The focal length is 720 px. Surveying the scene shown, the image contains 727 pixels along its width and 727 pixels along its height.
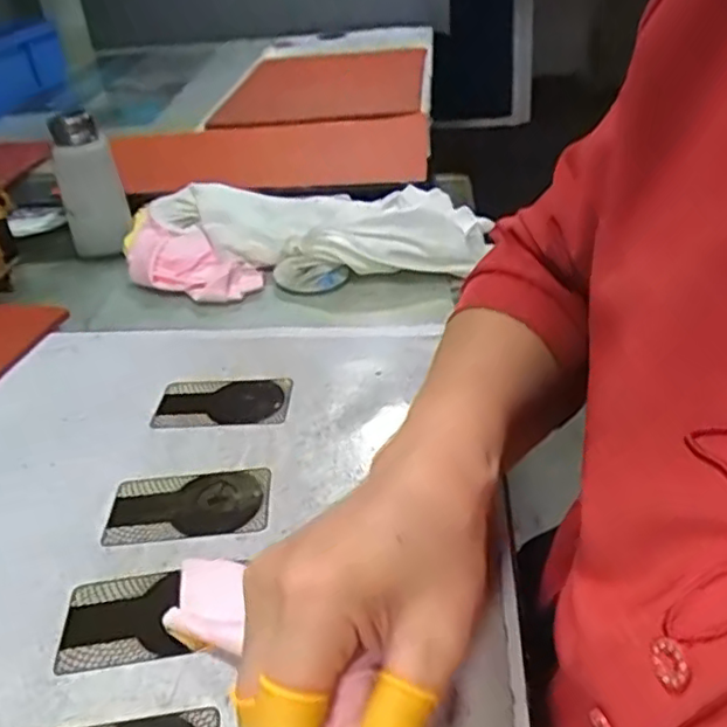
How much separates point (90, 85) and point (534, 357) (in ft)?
3.766

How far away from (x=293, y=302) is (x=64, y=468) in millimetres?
228

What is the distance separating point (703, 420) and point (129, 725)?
24.5 cm

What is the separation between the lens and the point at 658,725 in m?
0.191

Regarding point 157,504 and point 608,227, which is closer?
point 608,227

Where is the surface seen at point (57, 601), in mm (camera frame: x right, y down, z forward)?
(-148, 115, 348)

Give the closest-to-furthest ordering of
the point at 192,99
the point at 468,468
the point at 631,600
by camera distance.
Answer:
the point at 631,600
the point at 468,468
the point at 192,99

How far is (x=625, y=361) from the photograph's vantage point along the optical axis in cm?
22.5

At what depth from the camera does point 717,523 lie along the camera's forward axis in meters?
0.187

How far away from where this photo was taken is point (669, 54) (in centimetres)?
22.5

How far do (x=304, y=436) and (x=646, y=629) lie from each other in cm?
26.6

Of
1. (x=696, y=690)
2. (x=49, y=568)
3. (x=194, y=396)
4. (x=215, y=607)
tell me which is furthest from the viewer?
(x=194, y=396)

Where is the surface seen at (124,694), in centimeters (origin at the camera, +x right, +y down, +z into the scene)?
(-10.0, 13.9, 30.2)

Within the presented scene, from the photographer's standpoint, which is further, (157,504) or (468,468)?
(157,504)

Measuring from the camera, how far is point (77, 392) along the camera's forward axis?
1.664ft

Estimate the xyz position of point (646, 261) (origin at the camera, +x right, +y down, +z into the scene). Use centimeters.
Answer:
(8.9, -3.2, 22.5)

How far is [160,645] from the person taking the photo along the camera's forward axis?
32.0 cm

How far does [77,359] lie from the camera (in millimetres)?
539

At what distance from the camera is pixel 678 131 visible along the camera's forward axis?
22.4 centimetres

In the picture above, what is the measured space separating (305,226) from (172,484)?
338mm

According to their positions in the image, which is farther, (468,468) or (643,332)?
(468,468)

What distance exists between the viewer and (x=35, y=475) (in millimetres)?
431
